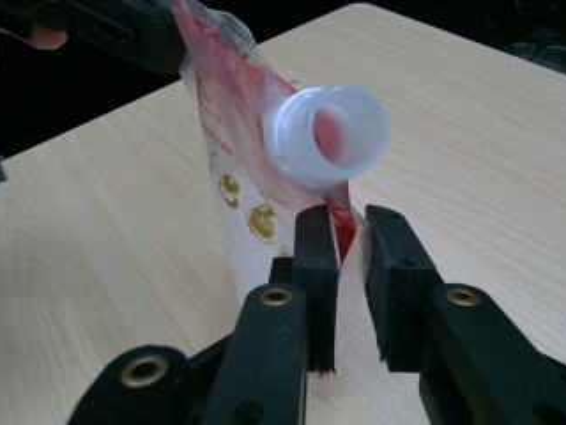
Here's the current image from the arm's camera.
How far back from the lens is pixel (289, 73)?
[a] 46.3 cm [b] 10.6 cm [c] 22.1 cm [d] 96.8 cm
a
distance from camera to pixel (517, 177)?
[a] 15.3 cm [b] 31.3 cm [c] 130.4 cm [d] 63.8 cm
b
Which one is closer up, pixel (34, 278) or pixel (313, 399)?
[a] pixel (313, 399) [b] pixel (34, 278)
a
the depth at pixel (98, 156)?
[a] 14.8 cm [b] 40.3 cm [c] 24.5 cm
b
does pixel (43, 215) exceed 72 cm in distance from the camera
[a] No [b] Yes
a
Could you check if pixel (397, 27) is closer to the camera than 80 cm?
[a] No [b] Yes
b
